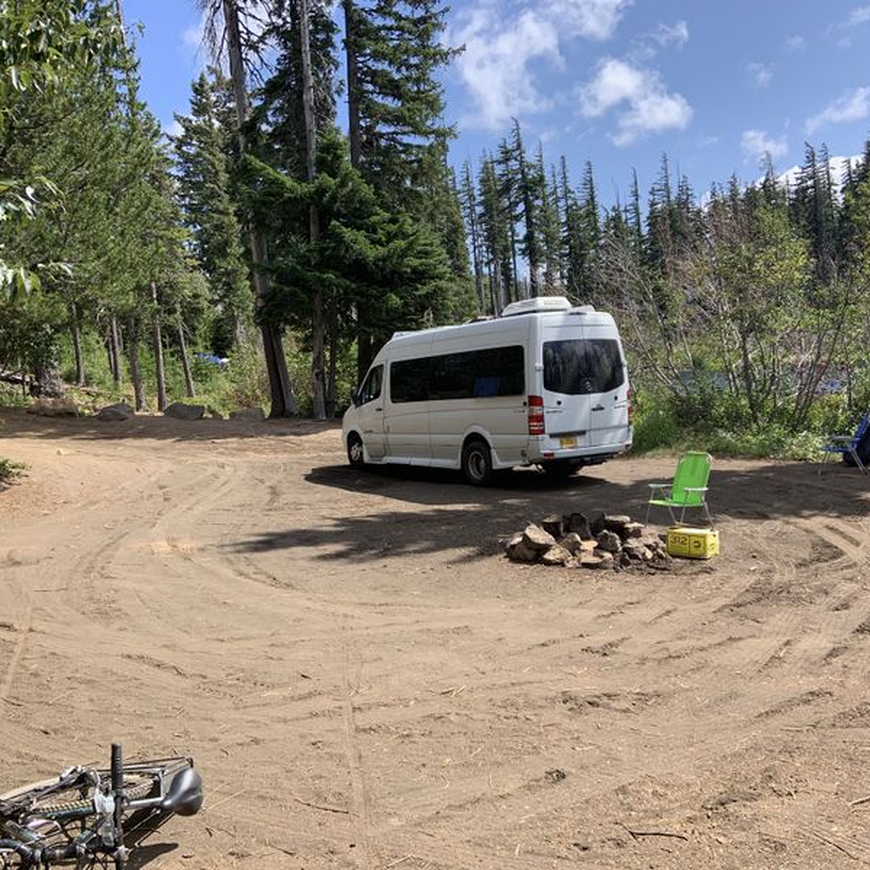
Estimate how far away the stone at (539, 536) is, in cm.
740.6
